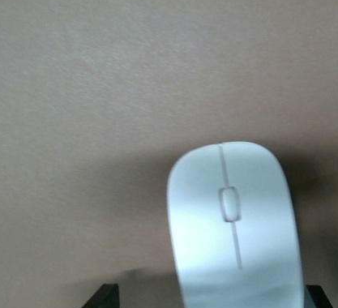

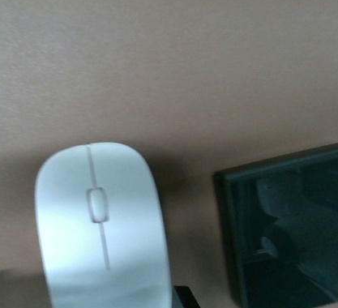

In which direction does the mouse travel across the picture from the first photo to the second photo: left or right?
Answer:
left
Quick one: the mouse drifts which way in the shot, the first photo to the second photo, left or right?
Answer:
left
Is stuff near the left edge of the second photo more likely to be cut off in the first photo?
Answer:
no
